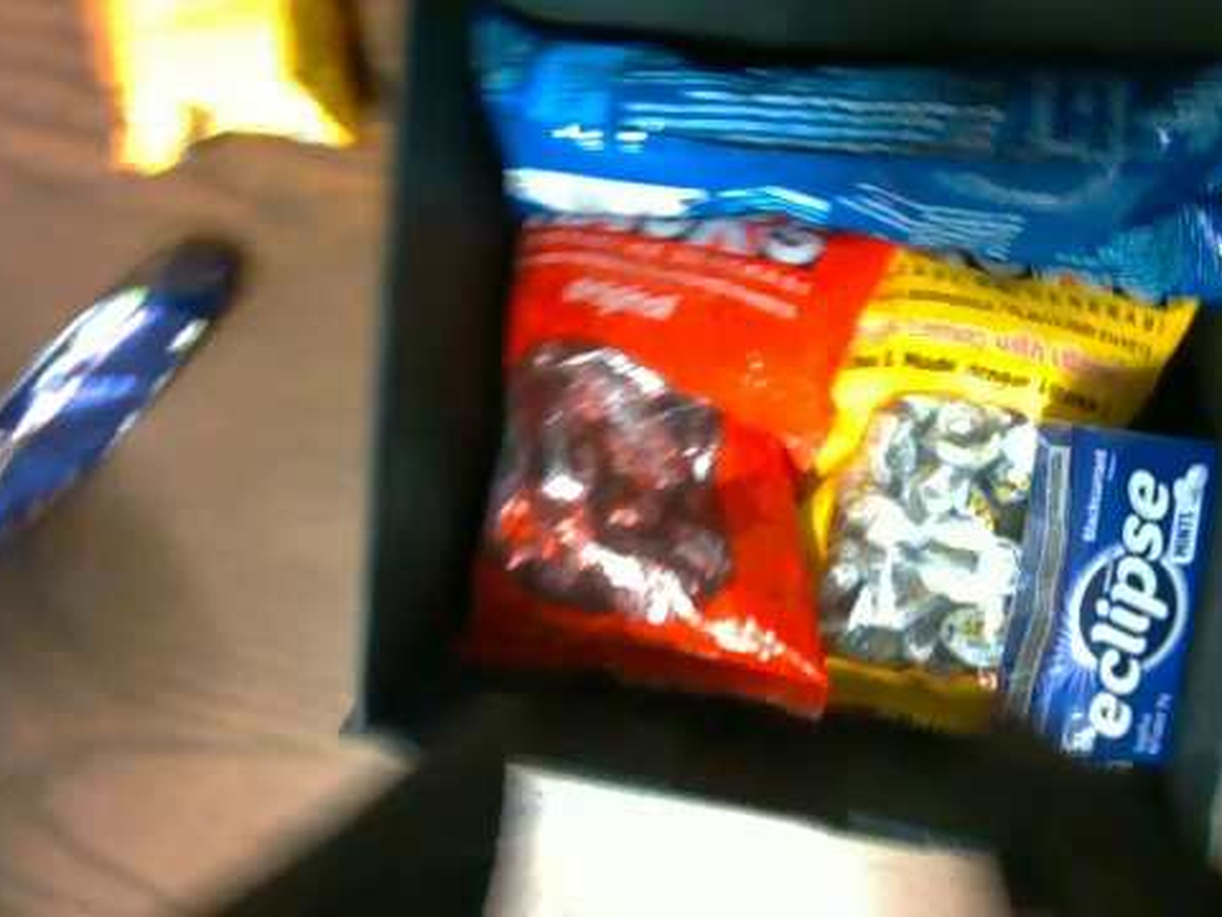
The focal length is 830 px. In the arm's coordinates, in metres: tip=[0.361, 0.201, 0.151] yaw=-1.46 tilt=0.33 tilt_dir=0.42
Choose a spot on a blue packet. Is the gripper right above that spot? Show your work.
Blue packet: at (103, 368)
Where the gripper would land: (790, 534)
Error right in the picture ≈ -0.205 m
Error up in the picture ≈ 0.041 m
Picture right, in the arm's axes = (cos(yaw), sin(yaw)) = (cos(-1.46), sin(-1.46)) = (0.111, -0.994)
Picture up, in the arm's axes = (-sin(yaw), cos(yaw)) = (0.994, 0.111)
Move = error right × picture right + error up × picture up = -0.205 × (0.111, -0.994) + 0.041 × (0.994, 0.111) = (0.018, 0.208) m
Goal = tip + move = (0.361, 0.201) + (0.018, 0.208) = (0.379, 0.409) m
Length of the move = √(0.018² + 0.208²) = 0.209 m
Lined up (within 0.02 m)? 0.209 ≥ 0.02, so no
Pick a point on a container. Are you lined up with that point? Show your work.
Container: at (851, 773)
Where the gripper would land: (790, 534)
Error right in the picture ≈ 0.017 m
Error up in the picture ≈ -0.055 m
Picture right, in the arm's axes = (cos(yaw), sin(yaw)) = (cos(-1.46), sin(-1.46)) = (0.111, -0.994)
Picture up, in the arm's axes = (-sin(yaw), cos(yaw)) = (0.994, 0.111)
Move = error right × picture right + error up × picture up = 0.017 × (0.111, -0.994) + (-0.055) × (0.994, 0.111) = (-0.053, -0.023) m
Goal = tip + move = (0.361, 0.201) + (-0.053, -0.023) = (0.308, 0.178) m
Length of the move = √((-0.053)² + (-0.023)²) = 0.058 m
Lined up (within 0.02 m)? 0.058 ≥ 0.02, so no
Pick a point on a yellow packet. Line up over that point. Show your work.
Yellow packet: at (217, 64)
Where the gripper would land: (790, 534)
Error right in the picture ≈ -0.156 m
Error up in the picture ≈ 0.123 m
Picture right, in the arm's axes = (cos(yaw), sin(yaw)) = (cos(-1.46), sin(-1.46)) = (0.111, -0.994)
Picture up, in the arm's axes = (-sin(yaw), cos(yaw)) = (0.994, 0.111)
Move = error right × picture right + error up × picture up = -0.156 × (0.111, -0.994) + 0.123 × (0.994, 0.111) = (0.105, 0.169) m
Goal = tip + move = (0.361, 0.201) + (0.105, 0.169) = (0.466, 0.370) m
Length of the move = √(0.105² + 0.169²) = 0.199 m
Lined up before moving (within 0.02 m)? 0.199 ≥ 0.02, so no
